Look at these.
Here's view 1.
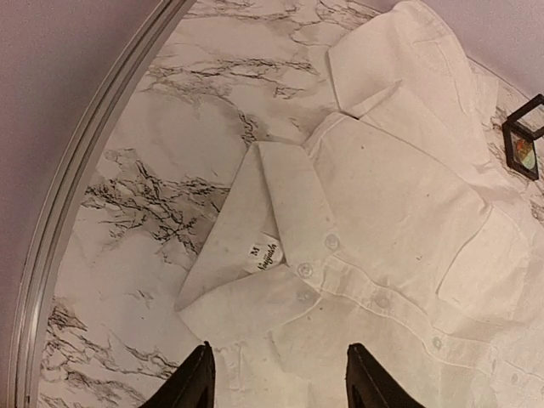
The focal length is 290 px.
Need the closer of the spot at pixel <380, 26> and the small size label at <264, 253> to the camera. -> The small size label at <264, 253>.
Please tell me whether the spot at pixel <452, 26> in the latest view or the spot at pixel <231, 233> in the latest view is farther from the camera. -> The spot at pixel <452, 26> in the latest view.
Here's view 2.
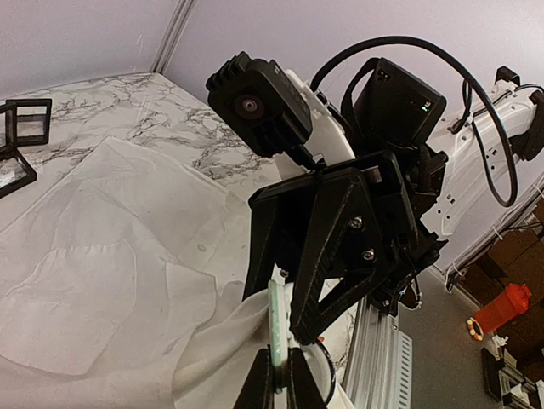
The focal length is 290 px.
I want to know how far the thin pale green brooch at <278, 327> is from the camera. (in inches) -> 3.4 in.
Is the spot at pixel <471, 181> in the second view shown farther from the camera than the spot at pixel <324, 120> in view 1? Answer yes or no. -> Yes.
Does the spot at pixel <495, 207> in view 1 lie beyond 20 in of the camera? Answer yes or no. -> No.
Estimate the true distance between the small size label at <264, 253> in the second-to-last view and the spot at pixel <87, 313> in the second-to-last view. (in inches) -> 6.5 in.
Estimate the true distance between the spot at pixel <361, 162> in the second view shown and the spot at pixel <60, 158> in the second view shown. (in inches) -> 15.7 in.
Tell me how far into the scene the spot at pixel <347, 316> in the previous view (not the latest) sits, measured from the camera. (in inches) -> 8.8 in.
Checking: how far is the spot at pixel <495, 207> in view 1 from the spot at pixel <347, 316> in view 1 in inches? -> 7.2 in.
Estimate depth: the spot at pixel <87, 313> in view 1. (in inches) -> 7.8 in.
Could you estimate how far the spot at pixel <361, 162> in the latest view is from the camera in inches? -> 6.2 in.
